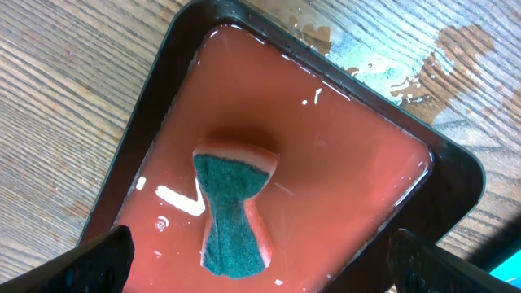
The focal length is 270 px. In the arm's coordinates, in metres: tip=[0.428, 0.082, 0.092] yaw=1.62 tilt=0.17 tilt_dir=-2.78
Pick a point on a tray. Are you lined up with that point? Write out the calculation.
Tray: at (435, 207)
Going straight down, the gripper lands at: (266, 169)
Offset right in the image ≈ 0.116 m
Offset up in the image ≈ -0.031 m
Image right, in the arm's axes = (cos(yaw), sin(yaw)) = (cos(1.62), sin(1.62)) = (-0.049, 0.999)
Image up, in the arm's axes = (-sin(yaw), cos(yaw)) = (-0.999, -0.049)
Move = offset right * image right + offset up * image up = 0.116 * (-0.049, 0.999) + (-0.031) * (-0.999, -0.049) = (0.025, 0.117) m
Target = tip + move = (0.428, 0.082) + (0.025, 0.117) = (0.453, 0.199) m
Distance to move = sqrt(0.025^2 + 0.117^2) = 0.120 m
Lined up (within 0.02 m)? 0.120 >= 0.02, so no
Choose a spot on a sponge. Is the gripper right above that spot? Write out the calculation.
Sponge: at (236, 166)
Going straight down, the gripper lands at: (266, 169)
Offset right in the image ≈ -0.018 m
Offset up in the image ≈ 0.002 m
Image right, in the arm's axes = (cos(yaw), sin(yaw)) = (cos(1.62), sin(1.62)) = (-0.049, 0.999)
Image up, in the arm's axes = (-sin(yaw), cos(yaw)) = (-0.999, -0.049)
Move = offset right * image right + offset up * image up = -0.018 * (-0.049, 0.999) + 0.002 * (-0.999, -0.049) = (-0.001, -0.018) m
Target = tip + move = (0.428, 0.082) + (-0.001, -0.018) = (0.427, 0.064) m
Distance to move = sqrt((-0.001)^2 + (-0.018)^2) = 0.018 m
Lined up (within 0.02 m)? 0.018 < 0.02, so yes
